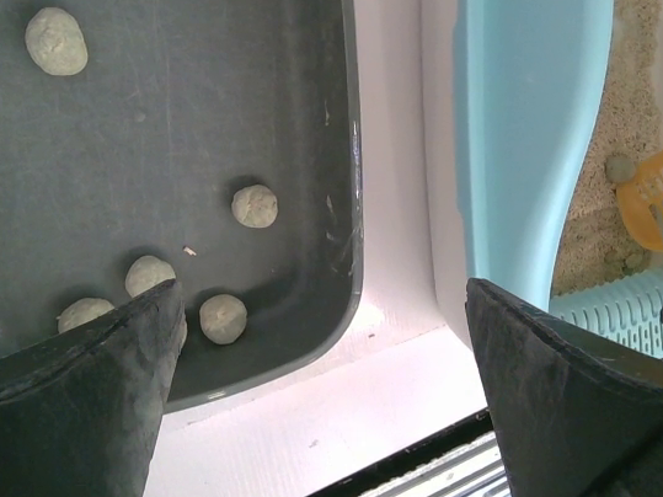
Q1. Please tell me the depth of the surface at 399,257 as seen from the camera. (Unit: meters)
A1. 0.413 meters

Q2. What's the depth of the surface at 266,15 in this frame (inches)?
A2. 12.7 inches

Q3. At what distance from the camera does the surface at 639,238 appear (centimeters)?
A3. 49.1 centimeters

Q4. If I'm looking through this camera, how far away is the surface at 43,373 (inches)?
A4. 3.1 inches

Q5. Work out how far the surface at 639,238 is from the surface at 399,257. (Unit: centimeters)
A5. 27.2 centimeters

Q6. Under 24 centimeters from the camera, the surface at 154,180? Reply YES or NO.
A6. NO

